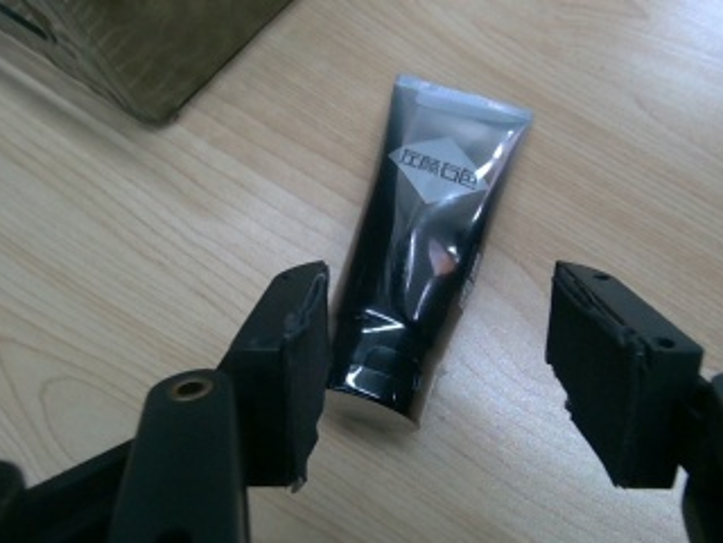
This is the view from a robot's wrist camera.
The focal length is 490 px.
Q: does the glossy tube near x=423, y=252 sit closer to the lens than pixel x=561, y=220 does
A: Yes
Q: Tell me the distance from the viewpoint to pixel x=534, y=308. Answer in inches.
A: About 7.0 inches
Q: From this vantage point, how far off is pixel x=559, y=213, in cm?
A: About 19.2 centimetres
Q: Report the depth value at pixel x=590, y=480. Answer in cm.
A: About 15.6 centimetres
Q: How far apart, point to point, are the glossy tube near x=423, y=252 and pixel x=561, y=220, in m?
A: About 0.068 metres
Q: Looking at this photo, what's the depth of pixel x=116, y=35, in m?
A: About 0.186 metres
